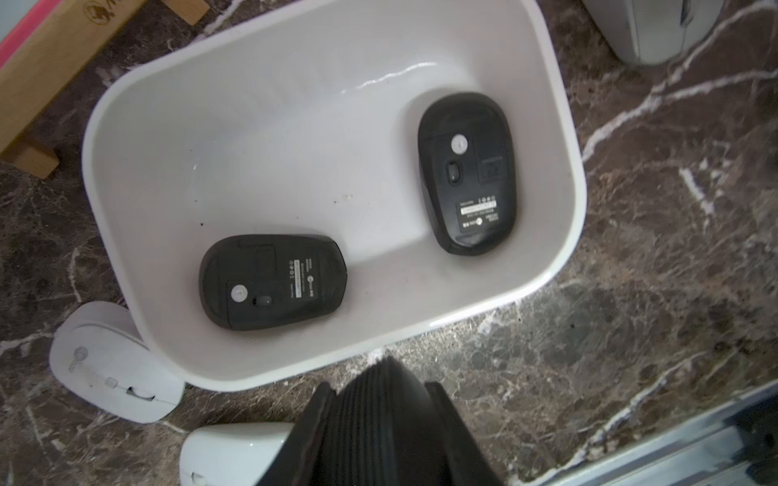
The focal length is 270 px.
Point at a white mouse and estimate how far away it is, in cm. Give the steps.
Pixel: (101, 361)
Opposite edges: (70, 316), (153, 421)
Size in the image = sqrt((153 - 70)**2 + (421 - 316)**2) = 134 px
Actual size ~ 9.1 cm
Depth = focal length * actual size / size in the image = 270 * 9.1 / 134 = 18.3 cm
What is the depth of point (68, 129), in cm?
20.3
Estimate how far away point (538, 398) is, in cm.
20.9
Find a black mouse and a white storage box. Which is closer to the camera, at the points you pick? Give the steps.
Black mouse: at (466, 146), depth ~ 16.7 cm
White storage box: at (257, 134), depth ~ 19.7 cm
Comparison: 16.7 < 19.7
Answer: black mouse
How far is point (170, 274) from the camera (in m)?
0.170
